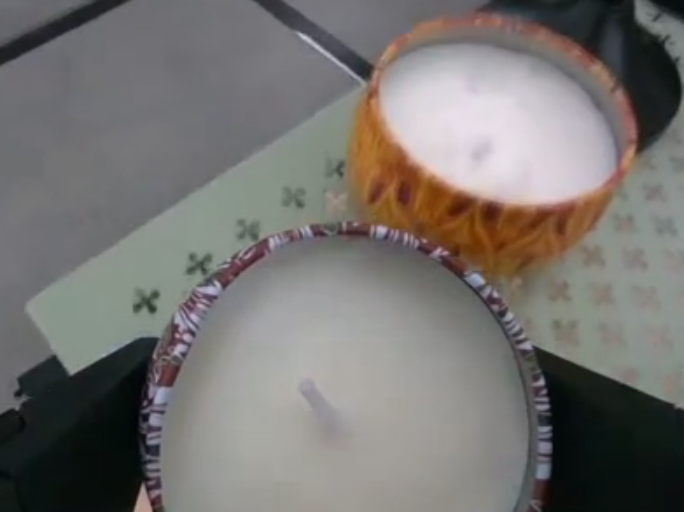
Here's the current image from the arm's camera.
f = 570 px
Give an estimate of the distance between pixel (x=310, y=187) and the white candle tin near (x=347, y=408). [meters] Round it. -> The Euclidean distance from pixel (x=310, y=187) to the white candle tin near (x=347, y=408) measures 0.09 m.
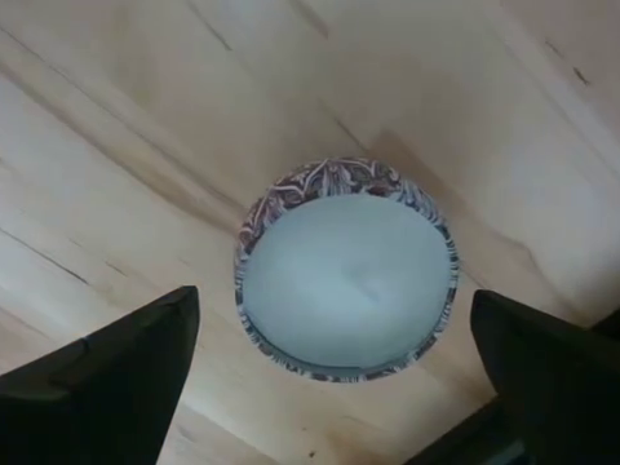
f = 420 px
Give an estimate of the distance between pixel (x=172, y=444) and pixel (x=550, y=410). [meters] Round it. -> The Euclidean distance from pixel (x=172, y=444) to pixel (x=550, y=410) measures 0.15 m.
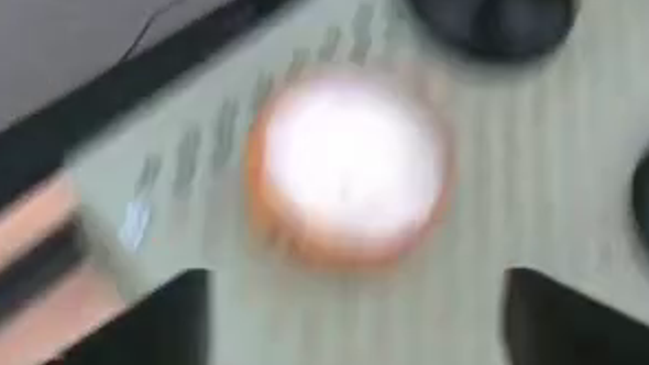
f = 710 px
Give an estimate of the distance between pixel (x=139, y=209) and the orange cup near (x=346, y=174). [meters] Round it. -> The Euclidean distance from pixel (x=139, y=209) to the orange cup near (x=346, y=174) measures 0.07 m.
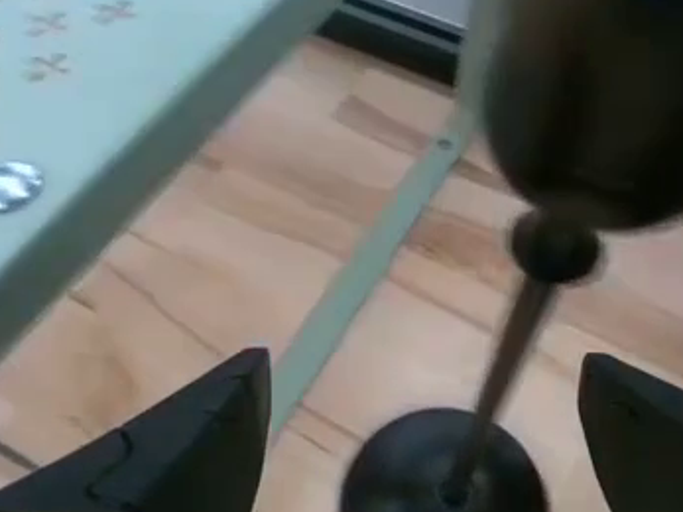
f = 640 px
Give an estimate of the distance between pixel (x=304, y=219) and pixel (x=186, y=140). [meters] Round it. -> The Euclidean distance from pixel (x=304, y=219) to pixel (x=186, y=140) measures 0.17 m.
